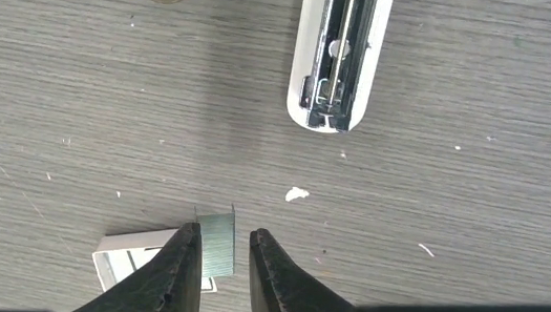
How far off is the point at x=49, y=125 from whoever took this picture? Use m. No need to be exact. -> 0.19
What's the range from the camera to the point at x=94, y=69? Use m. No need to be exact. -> 0.18
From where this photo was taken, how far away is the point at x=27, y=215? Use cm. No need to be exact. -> 22
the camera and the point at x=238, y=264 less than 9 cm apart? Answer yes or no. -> no
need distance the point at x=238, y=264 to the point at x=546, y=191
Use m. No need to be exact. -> 0.14
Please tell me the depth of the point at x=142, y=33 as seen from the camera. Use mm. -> 176
